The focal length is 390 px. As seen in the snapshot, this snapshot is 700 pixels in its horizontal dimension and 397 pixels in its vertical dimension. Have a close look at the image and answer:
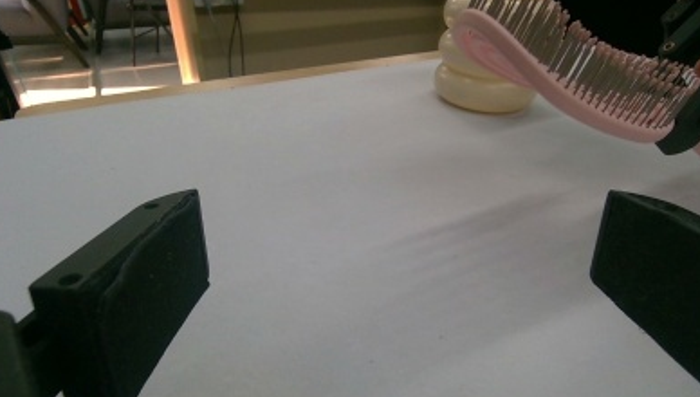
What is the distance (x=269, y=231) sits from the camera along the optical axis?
0.23 meters

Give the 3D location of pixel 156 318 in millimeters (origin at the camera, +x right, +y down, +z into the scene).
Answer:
(-35, 22, 71)

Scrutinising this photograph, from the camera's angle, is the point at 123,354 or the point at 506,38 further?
the point at 506,38

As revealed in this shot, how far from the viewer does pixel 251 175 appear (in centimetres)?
28.1

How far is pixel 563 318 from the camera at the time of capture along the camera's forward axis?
180 millimetres

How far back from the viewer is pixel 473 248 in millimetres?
220

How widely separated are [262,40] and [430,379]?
158.6 centimetres

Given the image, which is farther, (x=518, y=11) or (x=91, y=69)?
(x=91, y=69)

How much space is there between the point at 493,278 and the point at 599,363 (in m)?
0.06

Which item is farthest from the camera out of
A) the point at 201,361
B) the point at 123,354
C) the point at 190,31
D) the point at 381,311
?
the point at 190,31

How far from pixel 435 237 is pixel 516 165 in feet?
0.39

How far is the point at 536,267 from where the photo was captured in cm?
20.8

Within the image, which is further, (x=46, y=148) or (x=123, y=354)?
(x=46, y=148)

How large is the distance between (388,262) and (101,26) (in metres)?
3.70

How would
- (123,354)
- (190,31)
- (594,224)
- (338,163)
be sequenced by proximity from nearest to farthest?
(123,354) → (594,224) → (338,163) → (190,31)

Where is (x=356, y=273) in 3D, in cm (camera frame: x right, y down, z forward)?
(0.3, 3.9, 20.3)

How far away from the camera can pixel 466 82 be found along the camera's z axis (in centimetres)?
36.5

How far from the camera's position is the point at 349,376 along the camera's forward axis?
0.16m

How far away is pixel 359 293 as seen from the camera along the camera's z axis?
0.19 metres

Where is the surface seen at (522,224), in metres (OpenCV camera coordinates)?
(0.106, 0.016, 0.239)

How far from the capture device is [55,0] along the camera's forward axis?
107.42 inches

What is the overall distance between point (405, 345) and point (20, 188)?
268mm

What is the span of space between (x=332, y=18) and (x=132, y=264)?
68.24 inches
